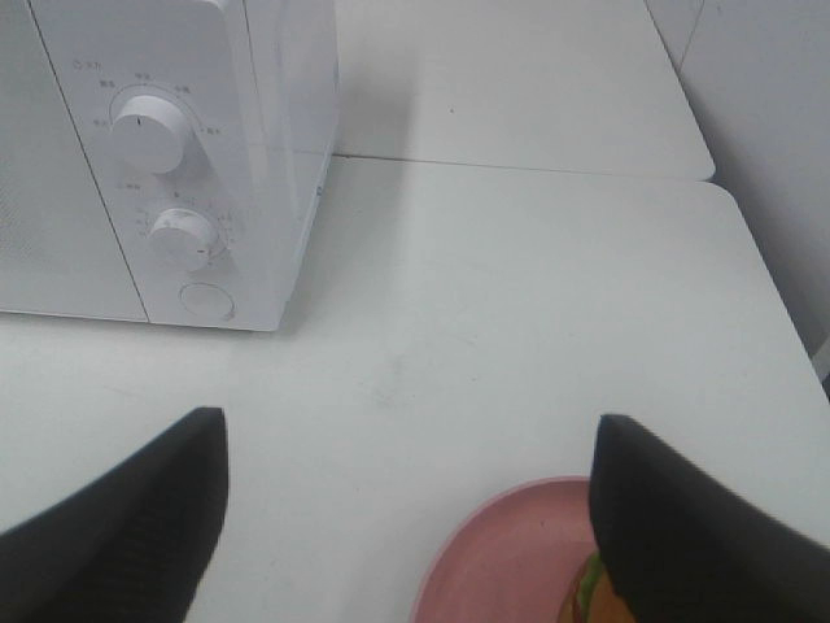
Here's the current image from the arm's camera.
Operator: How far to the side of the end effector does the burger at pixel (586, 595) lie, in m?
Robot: 0.084 m right
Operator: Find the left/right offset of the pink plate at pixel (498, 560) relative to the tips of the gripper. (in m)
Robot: 0.050 m right
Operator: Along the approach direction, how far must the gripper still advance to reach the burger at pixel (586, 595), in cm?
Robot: about 13.5 cm
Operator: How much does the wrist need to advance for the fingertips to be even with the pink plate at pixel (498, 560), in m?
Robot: about 0.183 m
